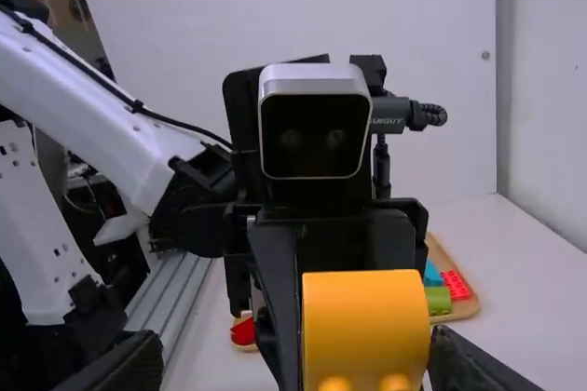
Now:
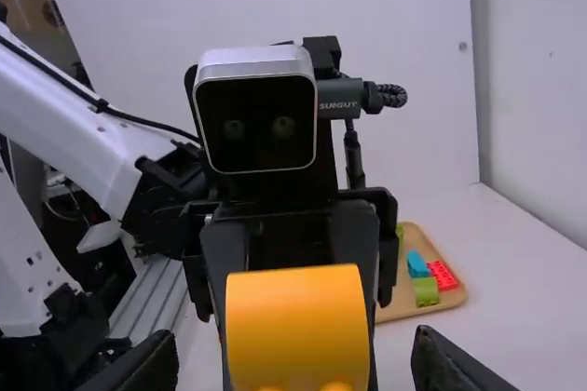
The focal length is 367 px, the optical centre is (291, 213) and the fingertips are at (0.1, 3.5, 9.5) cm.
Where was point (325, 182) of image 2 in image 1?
[359, 190]
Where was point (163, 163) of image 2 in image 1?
[194, 163]
